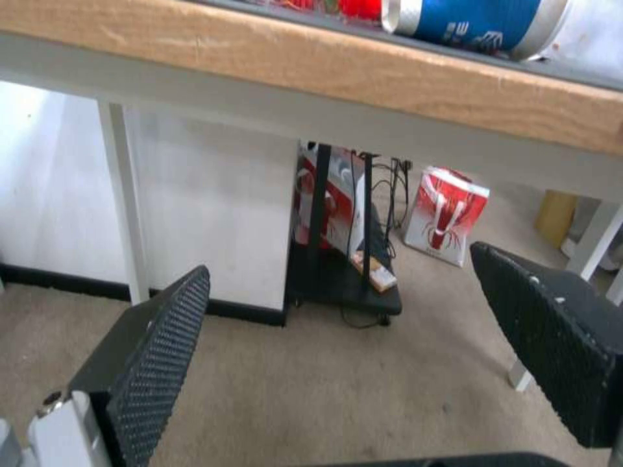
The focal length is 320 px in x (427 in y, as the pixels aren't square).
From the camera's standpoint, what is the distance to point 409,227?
154.8 centimetres

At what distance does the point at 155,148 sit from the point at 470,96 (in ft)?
2.83

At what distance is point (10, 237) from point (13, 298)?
0.463 feet

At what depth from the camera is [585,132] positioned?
15.6cm

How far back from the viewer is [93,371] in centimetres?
7.3

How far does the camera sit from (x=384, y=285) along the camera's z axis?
3.797 ft

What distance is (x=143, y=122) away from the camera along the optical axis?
813 millimetres

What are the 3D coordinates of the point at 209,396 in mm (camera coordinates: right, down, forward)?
(-277, 318, 842)

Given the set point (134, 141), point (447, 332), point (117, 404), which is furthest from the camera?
point (447, 332)

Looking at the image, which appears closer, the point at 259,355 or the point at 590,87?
the point at 590,87

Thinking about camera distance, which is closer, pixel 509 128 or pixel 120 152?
pixel 509 128

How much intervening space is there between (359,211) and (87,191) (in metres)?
0.82

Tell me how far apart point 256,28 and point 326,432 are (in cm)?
81.9

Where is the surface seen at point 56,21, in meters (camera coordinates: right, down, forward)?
(-0.121, -0.077, 0.146)

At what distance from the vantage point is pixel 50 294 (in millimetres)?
992

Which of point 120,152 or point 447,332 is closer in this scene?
point 120,152

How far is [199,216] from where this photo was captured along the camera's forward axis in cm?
91.7

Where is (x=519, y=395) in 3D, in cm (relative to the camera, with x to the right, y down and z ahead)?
(67.1, 38.2, 101.7)

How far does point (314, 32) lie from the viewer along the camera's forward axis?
0.15m

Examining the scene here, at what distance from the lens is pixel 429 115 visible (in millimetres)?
156

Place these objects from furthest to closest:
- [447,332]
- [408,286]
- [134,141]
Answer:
[408,286]
[447,332]
[134,141]

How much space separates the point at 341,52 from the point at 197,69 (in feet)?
0.23

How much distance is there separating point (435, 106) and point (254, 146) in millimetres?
730
